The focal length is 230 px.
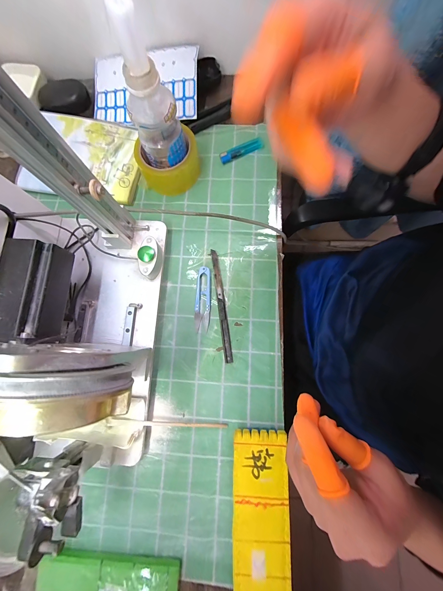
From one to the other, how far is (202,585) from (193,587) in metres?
0.011

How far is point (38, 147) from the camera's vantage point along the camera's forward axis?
0.186m

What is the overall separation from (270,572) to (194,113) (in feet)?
2.178

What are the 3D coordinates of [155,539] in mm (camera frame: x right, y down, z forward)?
(-86, 319, 299)

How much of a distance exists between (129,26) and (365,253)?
0.435 meters

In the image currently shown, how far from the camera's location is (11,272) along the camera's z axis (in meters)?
0.247

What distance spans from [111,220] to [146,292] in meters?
0.108

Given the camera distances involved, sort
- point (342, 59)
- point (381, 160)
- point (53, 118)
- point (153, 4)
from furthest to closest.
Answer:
point (53, 118) > point (153, 4) > point (381, 160) > point (342, 59)

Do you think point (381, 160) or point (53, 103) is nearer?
point (381, 160)

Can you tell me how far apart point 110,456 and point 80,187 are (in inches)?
12.97

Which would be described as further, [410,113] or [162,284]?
[162,284]

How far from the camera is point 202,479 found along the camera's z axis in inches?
12.34

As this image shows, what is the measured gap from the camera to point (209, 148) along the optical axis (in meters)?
0.410

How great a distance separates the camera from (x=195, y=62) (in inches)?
15.11

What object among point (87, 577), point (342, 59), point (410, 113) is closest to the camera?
point (342, 59)

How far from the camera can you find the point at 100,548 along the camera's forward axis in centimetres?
30.4

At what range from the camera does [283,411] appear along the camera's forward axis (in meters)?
0.327

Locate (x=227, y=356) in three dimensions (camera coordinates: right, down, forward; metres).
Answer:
(0.009, 0.090, 0.340)

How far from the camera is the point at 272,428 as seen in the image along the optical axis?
0.316 m

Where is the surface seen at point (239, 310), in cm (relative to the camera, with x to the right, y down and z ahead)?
(2.7, 2.4, 35.3)

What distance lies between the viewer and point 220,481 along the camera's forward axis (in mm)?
309

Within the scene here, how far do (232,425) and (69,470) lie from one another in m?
0.191

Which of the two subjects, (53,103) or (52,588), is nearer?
(52,588)
